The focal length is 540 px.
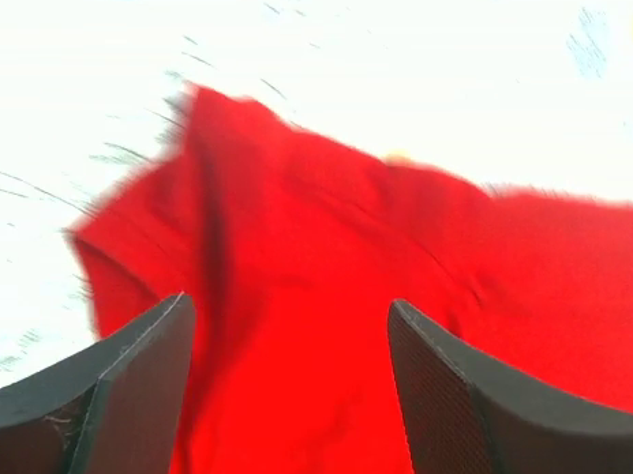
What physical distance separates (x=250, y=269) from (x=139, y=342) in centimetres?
13.9

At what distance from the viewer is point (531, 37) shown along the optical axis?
0.34 m

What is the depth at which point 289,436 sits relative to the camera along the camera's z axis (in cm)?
26.4

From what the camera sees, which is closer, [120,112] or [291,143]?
[120,112]

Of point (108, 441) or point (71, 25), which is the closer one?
point (108, 441)

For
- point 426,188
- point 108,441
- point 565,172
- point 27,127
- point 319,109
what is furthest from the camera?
point 565,172

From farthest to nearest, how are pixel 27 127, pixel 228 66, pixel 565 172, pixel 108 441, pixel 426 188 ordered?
pixel 565 172 > pixel 426 188 > pixel 228 66 > pixel 27 127 > pixel 108 441

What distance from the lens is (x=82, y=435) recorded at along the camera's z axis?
73 mm

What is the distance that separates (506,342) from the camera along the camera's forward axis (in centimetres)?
34.0

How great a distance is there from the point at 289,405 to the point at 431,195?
0.14 meters

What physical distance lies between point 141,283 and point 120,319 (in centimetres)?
1.8

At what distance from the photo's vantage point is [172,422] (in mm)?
126

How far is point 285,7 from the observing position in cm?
26.0

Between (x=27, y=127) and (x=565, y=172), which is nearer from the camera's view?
(x=27, y=127)

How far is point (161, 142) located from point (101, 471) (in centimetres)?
17.7

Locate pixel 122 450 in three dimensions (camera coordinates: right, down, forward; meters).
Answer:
(-0.034, 0.037, 0.090)

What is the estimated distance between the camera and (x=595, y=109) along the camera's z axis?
1.229 ft

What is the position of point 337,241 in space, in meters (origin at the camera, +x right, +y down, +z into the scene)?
(0.010, 0.002, 0.269)

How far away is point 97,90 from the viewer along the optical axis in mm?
220

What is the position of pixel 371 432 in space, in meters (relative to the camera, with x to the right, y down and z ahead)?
(0.030, 0.107, 0.291)

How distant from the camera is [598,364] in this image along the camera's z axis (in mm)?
386

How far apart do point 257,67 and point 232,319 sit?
11.9 cm

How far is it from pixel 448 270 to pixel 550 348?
11.1 cm
